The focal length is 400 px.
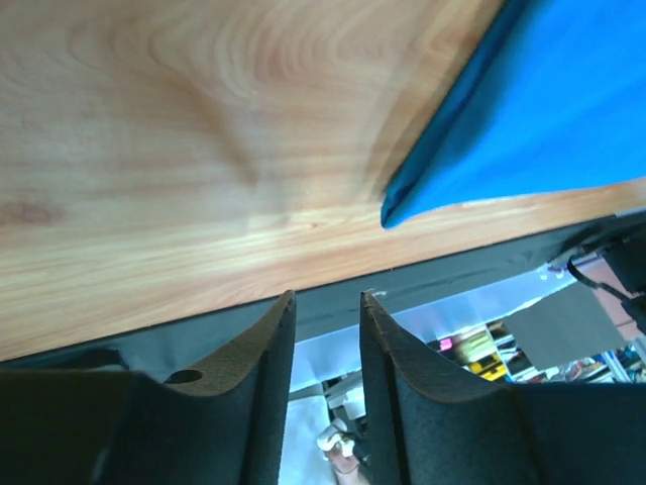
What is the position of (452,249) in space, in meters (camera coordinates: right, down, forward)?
(0.089, 0.003, 0.286)

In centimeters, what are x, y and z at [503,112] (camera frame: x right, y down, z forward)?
(5.0, -3.8, 11.3)

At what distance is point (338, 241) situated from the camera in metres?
0.199

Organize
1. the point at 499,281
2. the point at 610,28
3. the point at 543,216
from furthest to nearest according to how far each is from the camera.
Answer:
1. the point at 499,281
2. the point at 543,216
3. the point at 610,28

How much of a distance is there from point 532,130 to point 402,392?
0.374ft

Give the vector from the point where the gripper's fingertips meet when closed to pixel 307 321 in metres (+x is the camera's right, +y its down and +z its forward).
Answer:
(-0.016, 0.038, 0.154)

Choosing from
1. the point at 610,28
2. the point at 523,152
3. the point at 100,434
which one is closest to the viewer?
the point at 100,434

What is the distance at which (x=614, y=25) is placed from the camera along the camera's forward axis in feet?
0.331

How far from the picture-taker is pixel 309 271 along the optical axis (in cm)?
22.1

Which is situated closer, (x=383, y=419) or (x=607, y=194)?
(x=383, y=419)

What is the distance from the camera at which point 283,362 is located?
0.334ft

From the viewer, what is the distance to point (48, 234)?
0.116 meters

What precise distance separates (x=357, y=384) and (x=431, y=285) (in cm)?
71.5

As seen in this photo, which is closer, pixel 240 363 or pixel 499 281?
pixel 240 363

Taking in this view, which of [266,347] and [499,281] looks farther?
[499,281]

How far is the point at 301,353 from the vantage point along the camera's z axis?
0.394m

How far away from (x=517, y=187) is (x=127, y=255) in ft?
0.541

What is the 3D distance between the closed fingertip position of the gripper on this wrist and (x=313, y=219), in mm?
37

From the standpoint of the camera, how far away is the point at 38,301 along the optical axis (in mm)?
147

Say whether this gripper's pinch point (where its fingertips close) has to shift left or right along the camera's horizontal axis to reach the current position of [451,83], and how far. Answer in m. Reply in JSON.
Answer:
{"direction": "right", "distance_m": 0.038}

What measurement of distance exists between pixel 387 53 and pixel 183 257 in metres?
0.106

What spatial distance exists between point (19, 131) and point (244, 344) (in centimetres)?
6.7

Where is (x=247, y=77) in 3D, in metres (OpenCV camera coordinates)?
(-0.019, -0.039, 0.091)

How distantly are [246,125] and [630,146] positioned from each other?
0.175 metres

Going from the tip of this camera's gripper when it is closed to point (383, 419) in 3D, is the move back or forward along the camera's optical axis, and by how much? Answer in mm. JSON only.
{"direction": "back", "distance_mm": 65}

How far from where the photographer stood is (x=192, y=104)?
92 mm

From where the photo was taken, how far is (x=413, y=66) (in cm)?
10.7
